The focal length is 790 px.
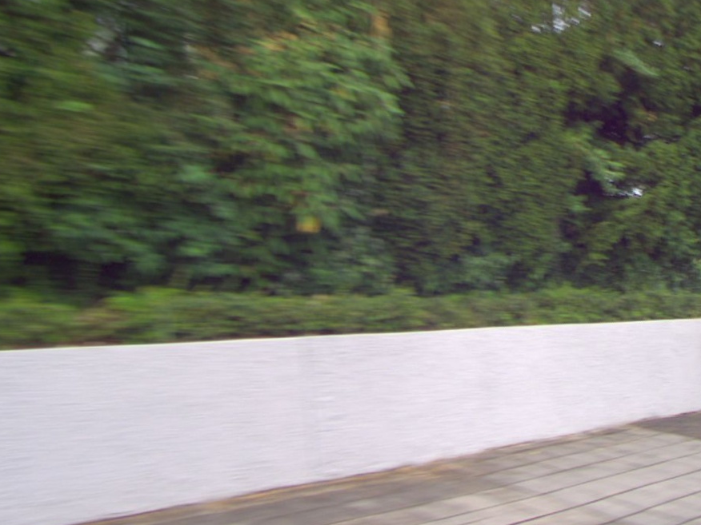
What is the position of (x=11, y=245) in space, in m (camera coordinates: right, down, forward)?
(-2.16, -0.10, 5.37)

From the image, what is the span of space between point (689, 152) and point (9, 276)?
6818 millimetres

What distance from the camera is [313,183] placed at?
588 centimetres

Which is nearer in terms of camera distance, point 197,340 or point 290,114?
point 197,340

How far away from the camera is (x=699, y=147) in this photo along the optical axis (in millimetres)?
8605

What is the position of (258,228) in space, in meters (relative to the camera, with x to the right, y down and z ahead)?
(-0.71, -0.25, 6.38)

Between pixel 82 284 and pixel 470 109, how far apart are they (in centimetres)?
336

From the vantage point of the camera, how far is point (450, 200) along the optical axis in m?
6.82

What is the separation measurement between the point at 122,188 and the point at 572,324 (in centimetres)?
410

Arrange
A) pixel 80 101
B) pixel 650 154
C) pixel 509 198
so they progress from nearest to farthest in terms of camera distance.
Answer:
pixel 80 101, pixel 509 198, pixel 650 154

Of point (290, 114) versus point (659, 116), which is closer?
point (290, 114)

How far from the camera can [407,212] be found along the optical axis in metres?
6.66

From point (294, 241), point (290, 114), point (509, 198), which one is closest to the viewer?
point (290, 114)

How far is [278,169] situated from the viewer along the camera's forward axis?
228 inches

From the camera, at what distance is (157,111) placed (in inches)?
210

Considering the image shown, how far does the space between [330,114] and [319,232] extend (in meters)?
0.90

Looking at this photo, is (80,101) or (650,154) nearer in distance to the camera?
(80,101)

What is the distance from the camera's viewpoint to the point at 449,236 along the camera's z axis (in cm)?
713

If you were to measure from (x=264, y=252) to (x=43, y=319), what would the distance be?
176cm

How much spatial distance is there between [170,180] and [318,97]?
46.9 inches

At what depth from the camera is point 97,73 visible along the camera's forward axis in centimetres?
509

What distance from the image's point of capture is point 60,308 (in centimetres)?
527

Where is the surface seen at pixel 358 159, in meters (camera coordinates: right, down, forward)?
(0.08, -0.79, 6.37)
